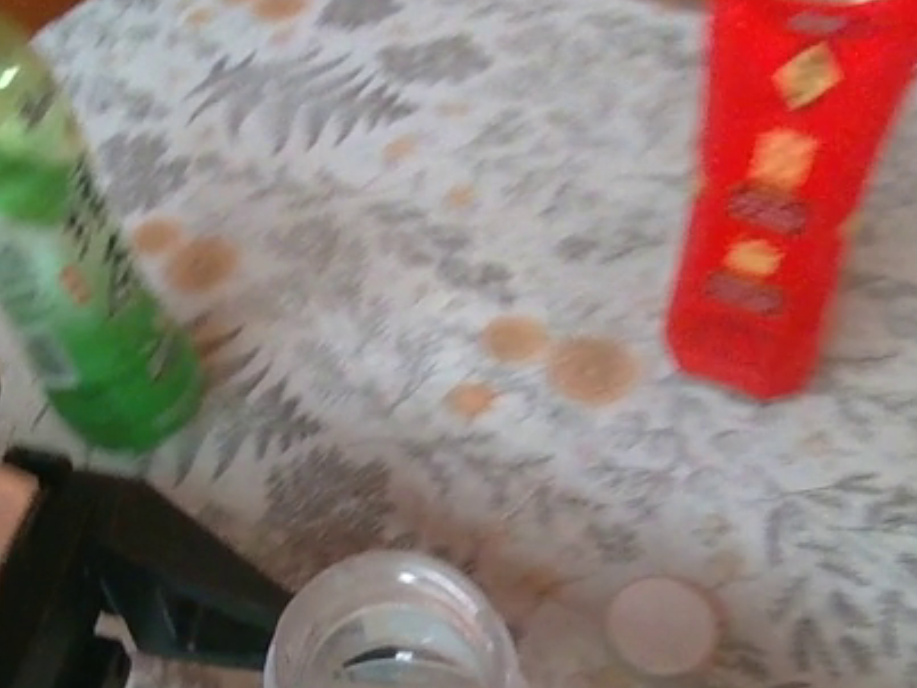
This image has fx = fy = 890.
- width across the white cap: 4.1cm
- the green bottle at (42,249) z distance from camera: 31.0cm
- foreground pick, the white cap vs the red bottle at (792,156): the red bottle
